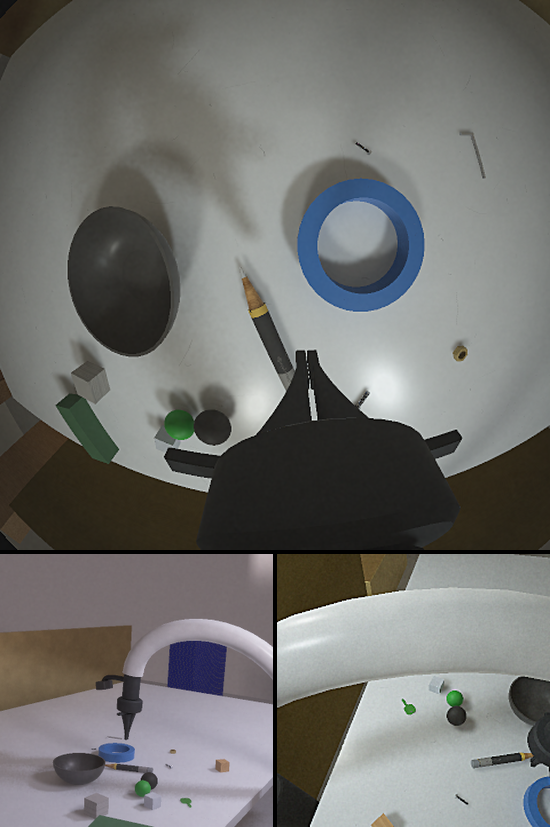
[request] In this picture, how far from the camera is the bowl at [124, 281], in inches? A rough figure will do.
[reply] 9
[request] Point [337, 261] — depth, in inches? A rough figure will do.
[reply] 8
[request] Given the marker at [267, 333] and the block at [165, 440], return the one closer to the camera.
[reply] marker
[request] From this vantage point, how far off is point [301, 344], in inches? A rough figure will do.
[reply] 9
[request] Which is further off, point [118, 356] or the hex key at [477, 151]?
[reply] point [118, 356]
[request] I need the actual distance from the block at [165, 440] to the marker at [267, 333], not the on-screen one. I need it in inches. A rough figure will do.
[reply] 9
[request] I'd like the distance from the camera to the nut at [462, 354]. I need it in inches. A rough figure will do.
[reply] 8
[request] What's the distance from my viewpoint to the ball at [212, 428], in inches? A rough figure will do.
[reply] 8
